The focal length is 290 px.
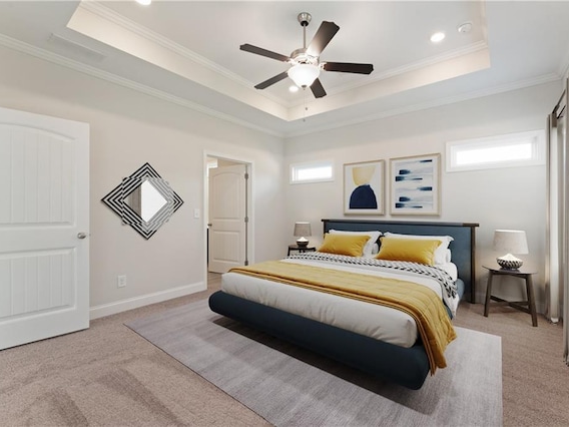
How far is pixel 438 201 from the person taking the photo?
4001 millimetres

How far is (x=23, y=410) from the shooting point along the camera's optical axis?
182cm

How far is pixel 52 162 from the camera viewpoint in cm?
291

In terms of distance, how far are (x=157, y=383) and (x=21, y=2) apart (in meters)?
3.12

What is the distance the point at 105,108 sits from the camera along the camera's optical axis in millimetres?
3456

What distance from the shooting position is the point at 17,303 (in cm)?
272

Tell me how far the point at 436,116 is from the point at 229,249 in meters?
4.13

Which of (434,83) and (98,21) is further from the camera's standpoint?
(434,83)

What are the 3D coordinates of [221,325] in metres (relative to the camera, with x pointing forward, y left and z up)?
(3.08, 0.66, -1.19)

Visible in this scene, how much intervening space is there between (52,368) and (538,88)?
18.5 ft

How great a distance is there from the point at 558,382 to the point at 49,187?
15.0ft

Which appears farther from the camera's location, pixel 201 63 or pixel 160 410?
pixel 201 63

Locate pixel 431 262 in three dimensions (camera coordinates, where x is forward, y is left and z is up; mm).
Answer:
(3247, -1697, -560)

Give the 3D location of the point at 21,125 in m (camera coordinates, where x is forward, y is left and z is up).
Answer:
(2.75, 2.42, 0.81)

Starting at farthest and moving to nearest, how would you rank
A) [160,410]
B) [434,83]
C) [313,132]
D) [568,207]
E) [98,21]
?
[313,132] > [434,83] > [98,21] > [568,207] > [160,410]

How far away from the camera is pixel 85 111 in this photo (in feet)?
10.8

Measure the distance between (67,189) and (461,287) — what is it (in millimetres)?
4488

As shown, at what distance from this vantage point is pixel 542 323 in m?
2.98

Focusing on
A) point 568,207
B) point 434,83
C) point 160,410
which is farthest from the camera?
point 434,83

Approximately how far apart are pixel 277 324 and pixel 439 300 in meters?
1.34

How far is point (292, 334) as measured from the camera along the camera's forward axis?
236 centimetres

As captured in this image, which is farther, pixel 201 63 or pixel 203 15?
pixel 201 63

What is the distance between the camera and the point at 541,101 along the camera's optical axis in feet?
10.8
